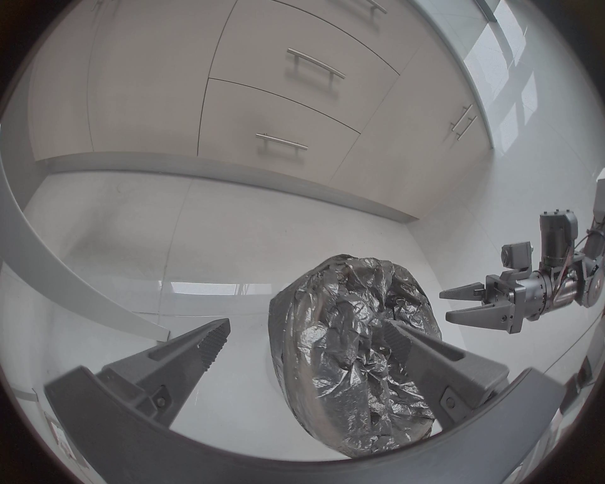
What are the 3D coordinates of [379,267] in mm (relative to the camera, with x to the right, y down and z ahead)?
(100, 33, 201)

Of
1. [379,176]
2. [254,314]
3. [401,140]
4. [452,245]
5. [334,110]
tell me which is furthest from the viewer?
[452,245]

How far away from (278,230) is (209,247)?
8.50 inches

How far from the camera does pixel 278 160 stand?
0.481 meters

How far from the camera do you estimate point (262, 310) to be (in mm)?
350

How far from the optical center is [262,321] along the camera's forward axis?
0.337 m

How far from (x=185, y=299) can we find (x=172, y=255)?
0.115 meters

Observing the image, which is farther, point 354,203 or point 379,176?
point 354,203

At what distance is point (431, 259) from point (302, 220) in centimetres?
89.2

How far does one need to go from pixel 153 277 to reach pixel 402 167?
0.897m

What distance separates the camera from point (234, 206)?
19.64 inches

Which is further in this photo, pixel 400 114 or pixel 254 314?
pixel 400 114

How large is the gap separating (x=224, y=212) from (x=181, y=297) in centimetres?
27.6

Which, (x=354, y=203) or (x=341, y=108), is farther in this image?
(x=354, y=203)

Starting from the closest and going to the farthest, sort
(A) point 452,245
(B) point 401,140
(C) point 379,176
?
(B) point 401,140 < (C) point 379,176 < (A) point 452,245

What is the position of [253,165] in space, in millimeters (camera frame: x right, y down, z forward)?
(-156, -241, 475)

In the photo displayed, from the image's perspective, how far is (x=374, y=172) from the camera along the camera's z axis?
1.922 ft

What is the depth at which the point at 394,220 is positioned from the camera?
101.5cm

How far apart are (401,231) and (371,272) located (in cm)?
95.6

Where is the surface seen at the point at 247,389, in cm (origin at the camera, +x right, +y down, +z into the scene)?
(-10.6, 28.2, 23.7)

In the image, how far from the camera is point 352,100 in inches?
13.94

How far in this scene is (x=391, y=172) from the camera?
0.595 metres

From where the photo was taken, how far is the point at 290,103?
13.44 inches
